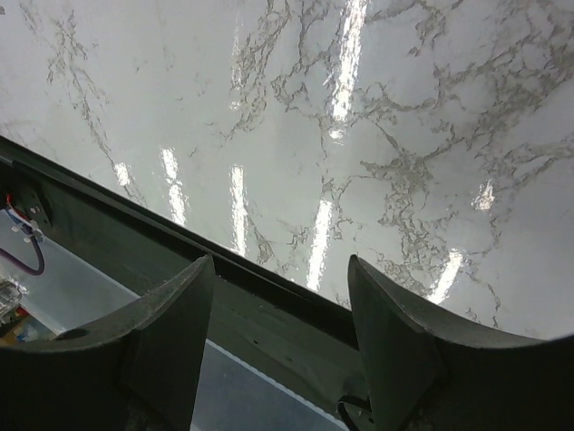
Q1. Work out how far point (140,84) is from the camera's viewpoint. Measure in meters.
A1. Its depth is about 0.229 meters.

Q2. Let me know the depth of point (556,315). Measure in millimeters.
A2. Around 167 millimeters.

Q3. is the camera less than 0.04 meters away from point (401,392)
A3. nope

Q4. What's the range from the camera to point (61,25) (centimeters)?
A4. Somewhere near 23.8 centimeters.

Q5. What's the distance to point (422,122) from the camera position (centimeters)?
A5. Looks like 15.1 centimeters.

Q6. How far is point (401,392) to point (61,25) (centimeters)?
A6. The distance is about 29.3 centimeters.

